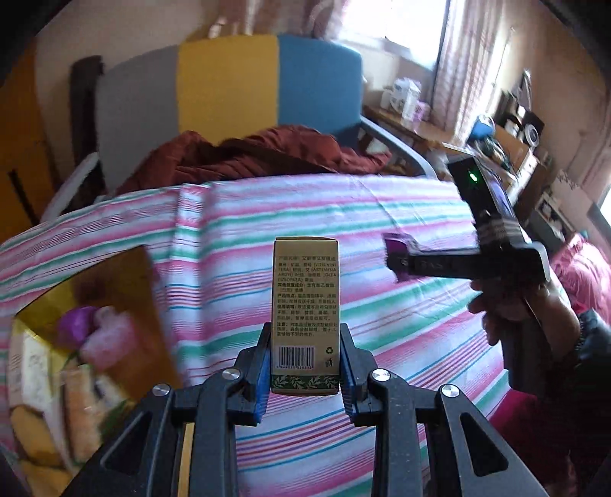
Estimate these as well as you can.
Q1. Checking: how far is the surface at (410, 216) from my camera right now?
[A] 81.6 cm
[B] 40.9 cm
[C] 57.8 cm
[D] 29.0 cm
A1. B

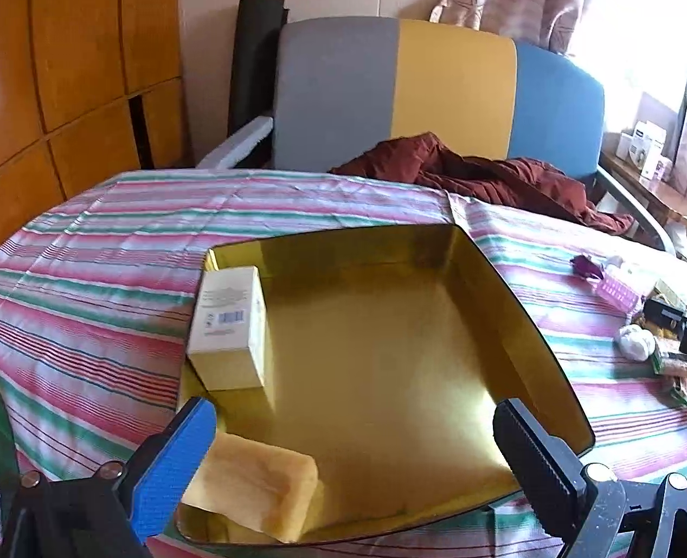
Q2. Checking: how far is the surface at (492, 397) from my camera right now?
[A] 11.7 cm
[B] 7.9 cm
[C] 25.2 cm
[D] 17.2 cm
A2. C

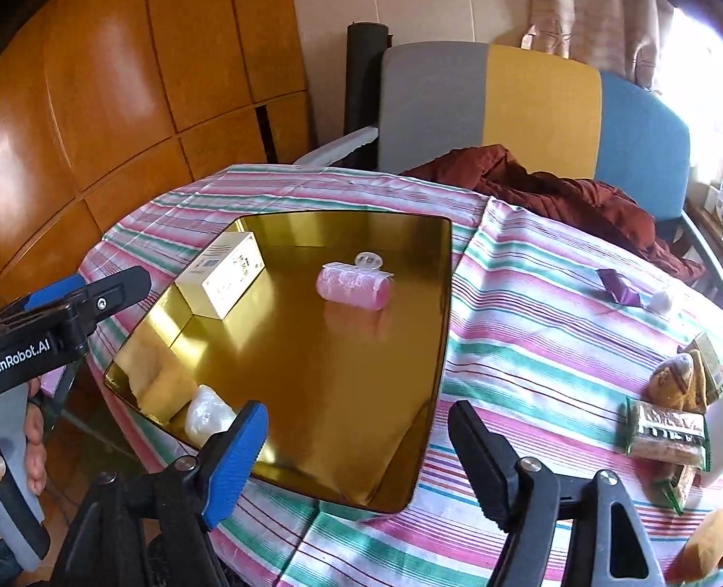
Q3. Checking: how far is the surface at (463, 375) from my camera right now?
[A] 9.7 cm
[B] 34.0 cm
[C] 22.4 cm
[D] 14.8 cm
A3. C

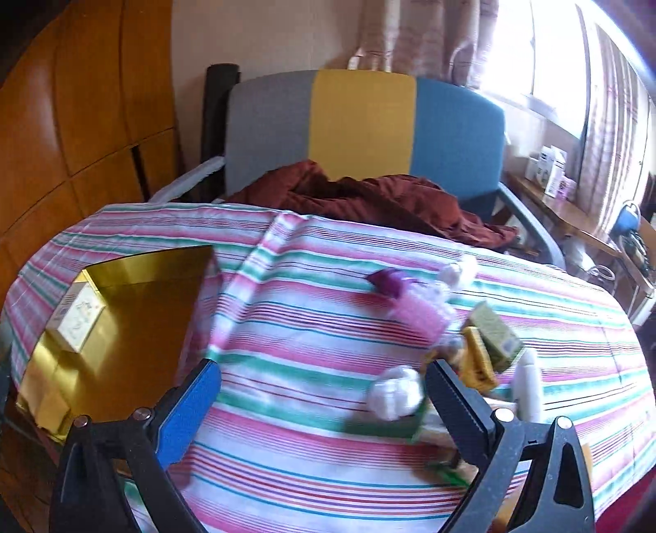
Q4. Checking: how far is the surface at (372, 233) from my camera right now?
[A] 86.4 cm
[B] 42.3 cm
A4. B

